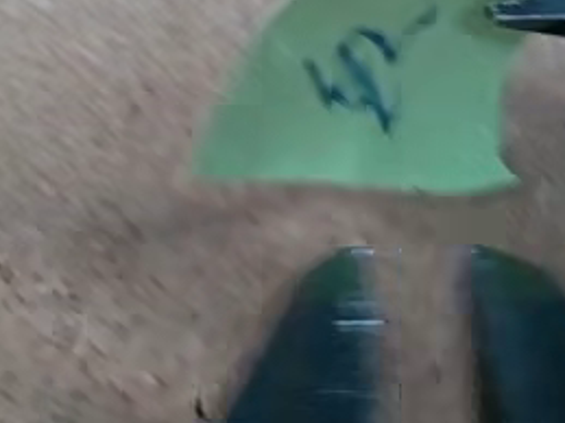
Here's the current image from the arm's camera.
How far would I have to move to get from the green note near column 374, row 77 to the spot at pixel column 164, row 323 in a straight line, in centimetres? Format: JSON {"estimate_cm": 5.5}
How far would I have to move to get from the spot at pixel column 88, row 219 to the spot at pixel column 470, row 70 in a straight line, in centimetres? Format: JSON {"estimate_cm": 7.3}
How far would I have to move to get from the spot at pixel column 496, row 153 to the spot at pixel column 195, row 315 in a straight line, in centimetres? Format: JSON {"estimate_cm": 7.2}
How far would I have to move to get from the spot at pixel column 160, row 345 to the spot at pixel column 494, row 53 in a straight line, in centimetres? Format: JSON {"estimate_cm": 7.9}
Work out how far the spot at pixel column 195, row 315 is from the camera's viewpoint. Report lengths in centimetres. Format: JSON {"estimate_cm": 13.5}
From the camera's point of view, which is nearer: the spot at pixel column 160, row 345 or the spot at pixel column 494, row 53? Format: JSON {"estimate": "spot at pixel column 160, row 345"}
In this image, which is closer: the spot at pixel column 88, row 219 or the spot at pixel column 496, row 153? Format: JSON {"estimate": "spot at pixel column 88, row 219"}
